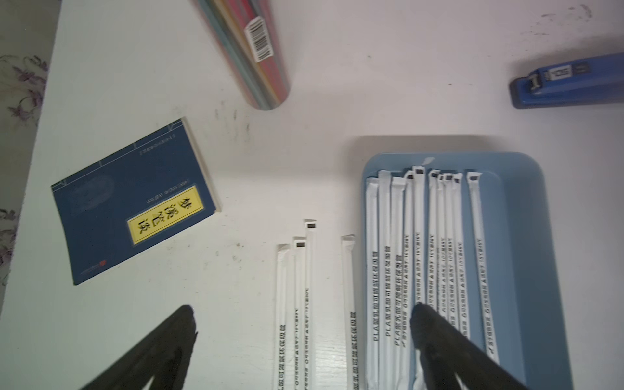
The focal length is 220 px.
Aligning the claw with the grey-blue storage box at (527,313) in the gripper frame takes 24cm to the right and 13cm down.
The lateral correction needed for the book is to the left.
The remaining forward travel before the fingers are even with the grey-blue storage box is 9cm.
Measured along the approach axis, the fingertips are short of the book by 18cm.
